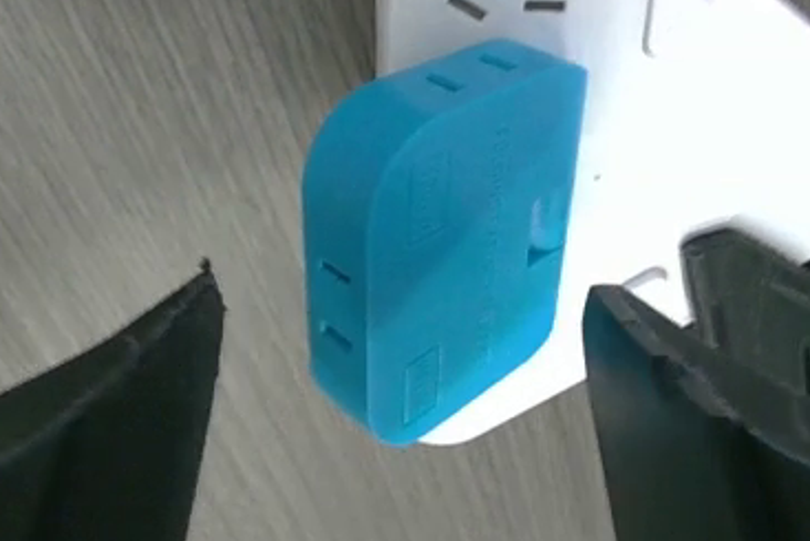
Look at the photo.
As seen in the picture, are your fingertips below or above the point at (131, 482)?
In the picture, the fingertips are above the point at (131, 482).
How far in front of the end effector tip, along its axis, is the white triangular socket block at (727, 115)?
Ignoring sideways offset, the white triangular socket block at (727, 115) is ahead of the fingertips along the gripper's pointing direction by 38 mm.
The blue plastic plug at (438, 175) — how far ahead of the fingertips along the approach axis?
To be level with the blue plastic plug at (438, 175), the gripper must still advance 5 mm.
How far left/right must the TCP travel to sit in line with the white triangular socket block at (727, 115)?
To line the gripper up with the white triangular socket block at (727, 115), it needs to move 62 mm right.
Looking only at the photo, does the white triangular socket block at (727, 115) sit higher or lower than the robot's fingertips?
The white triangular socket block at (727, 115) is higher in the photo.
